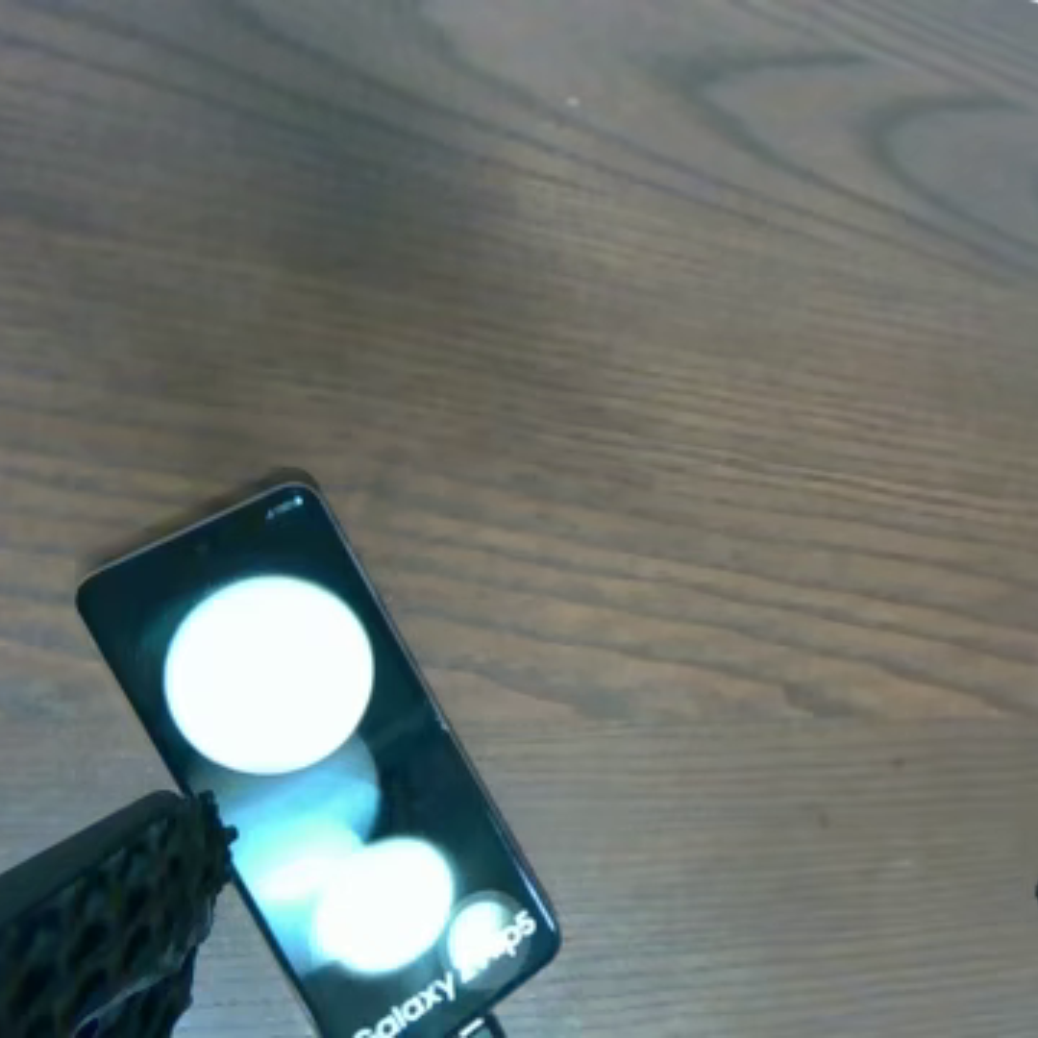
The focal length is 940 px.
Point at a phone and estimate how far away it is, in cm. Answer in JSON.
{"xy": [255, 650], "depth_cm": 26.4}
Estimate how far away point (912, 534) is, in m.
0.372
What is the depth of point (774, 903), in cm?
31.9
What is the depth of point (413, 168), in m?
0.320
